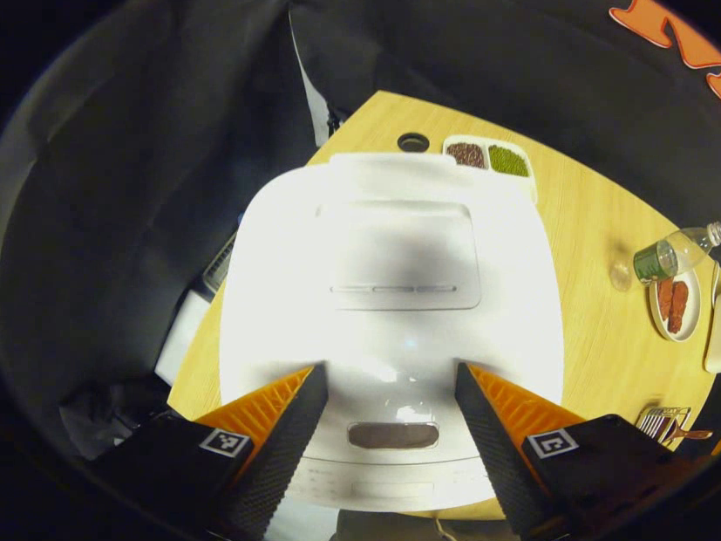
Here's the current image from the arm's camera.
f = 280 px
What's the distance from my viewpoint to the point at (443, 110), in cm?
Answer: 46.7 cm
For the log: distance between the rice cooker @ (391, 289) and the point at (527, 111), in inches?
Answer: 21.9 in
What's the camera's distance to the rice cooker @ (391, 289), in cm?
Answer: 17.2 cm
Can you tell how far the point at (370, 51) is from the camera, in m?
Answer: 0.536 m
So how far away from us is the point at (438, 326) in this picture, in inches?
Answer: 6.4 in
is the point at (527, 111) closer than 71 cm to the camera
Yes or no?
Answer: yes
